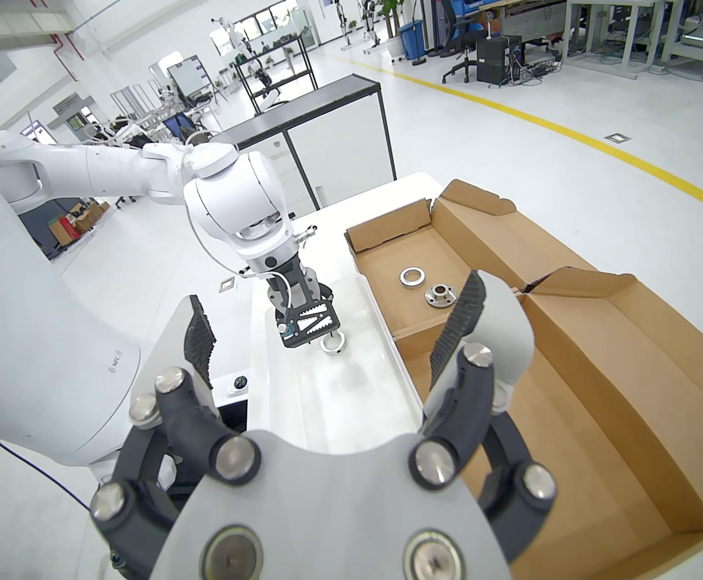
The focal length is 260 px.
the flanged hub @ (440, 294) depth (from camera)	0.48 metres
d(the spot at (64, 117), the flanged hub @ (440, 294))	7.70 metres
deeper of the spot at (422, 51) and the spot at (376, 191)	The spot at (422, 51)
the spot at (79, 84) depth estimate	4.93 metres
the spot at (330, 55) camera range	5.34 metres
